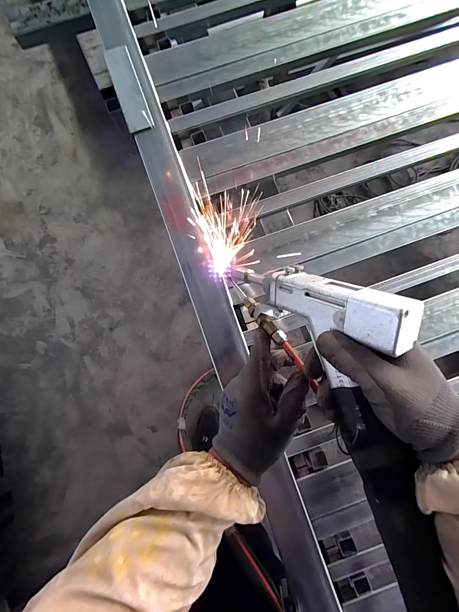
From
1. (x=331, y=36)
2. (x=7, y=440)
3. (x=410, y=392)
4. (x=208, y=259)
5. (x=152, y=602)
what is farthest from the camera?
(x=7, y=440)

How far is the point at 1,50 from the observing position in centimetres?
147.1

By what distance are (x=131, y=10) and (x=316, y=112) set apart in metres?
0.348

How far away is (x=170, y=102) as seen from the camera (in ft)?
1.526

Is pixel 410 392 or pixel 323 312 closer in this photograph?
pixel 410 392

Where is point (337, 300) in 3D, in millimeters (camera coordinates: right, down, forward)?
(89, -5, 245)

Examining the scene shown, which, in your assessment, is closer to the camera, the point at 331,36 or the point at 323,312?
the point at 323,312

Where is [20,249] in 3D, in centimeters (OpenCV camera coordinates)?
(-92.6, -25.0, 132.0)

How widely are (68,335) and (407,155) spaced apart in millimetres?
1306

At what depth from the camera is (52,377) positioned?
4.121ft

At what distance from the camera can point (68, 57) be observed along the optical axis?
1.449 meters

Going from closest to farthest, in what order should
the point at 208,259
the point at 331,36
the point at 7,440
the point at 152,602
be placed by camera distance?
the point at 152,602 < the point at 208,259 < the point at 331,36 < the point at 7,440

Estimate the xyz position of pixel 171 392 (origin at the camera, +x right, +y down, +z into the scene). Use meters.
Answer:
(-0.240, 0.356, 1.231)

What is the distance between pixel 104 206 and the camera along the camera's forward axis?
133.9 cm

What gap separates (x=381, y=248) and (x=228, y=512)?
0.380 m

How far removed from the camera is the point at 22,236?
133.4 cm

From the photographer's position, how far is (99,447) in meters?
1.217

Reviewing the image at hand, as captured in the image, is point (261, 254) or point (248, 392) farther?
point (261, 254)

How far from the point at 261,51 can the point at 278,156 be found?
0.569 ft

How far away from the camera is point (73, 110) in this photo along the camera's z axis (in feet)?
4.604

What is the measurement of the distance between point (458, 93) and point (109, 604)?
759mm

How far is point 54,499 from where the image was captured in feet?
3.894

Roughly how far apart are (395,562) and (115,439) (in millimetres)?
1191
